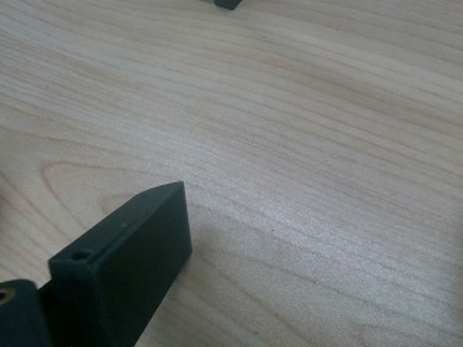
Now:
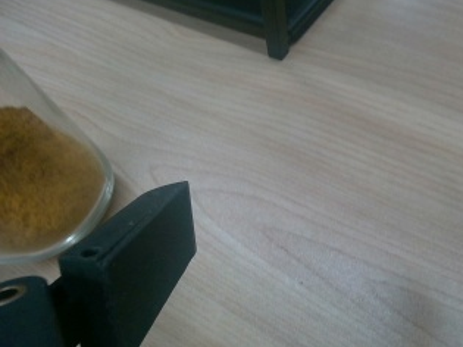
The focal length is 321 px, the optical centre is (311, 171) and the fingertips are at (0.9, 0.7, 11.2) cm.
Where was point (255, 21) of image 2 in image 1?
out of view
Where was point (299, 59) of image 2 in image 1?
[256, 7]
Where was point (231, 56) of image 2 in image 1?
[165, 7]
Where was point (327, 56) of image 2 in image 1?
[294, 2]
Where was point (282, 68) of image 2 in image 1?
[234, 20]
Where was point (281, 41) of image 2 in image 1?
out of view
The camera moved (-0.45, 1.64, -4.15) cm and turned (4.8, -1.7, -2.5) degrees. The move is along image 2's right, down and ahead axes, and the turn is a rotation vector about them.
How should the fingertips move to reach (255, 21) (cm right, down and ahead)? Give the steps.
In image 1: out of view, so can't triangulate
Depth ≈ 13.5 cm
Right of the camera = (x − centre x) × depth / focal length = (255 − 311) × 13.5 / 321 = -2.4 cm
Down from the camera = (y − centre y) × depth / focal length = (21 − 171) × 13.5 / 321 = -6.3 cm
From the fingertips = (right, down, depth) − fingertips = (-2.4, -6.3, 13.5) − (0.9, 0.7, 11.2) = (-3.3, -7.0, 2.3) cm
Is that point where the fingertips would close? no
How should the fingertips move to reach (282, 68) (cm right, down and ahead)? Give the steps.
In image 1: (234, 20)
Lens distortion: small
Corrected for the turn = (234, 20) rotated by (-4.8, 1.7, 2.5) degrees = (252, 50)
Shift in x = 252 − 282 = -30 px
Pixels from centre = 252 − 311 = -59 px
Depth = (focal length × move right − pixels from centre × move ahead) / shift = (321 × (-0.45) − (-59) × (-4.15)) / (-30) = (-144.45 − 244.85) / (-30) = -389.3 / (-30) = 13.0 cm
Right of the camera = (x − centre x) × depth / focal length = (282 − 311) × 13.0 / 321 = -1.2 cm
Down from the camera = (y − centre y) × depth / focal length = (68 − 171) × 13.0 / 321 = -4.2 cm
From the fingertips = (right, down, depth) − fingertips = (-1.2, -4.2, 13.0) − (0.9, 0.7, 11.2) = (-2.1, -4.9, 1.8) cm
Is that point where the fingertips would close? no
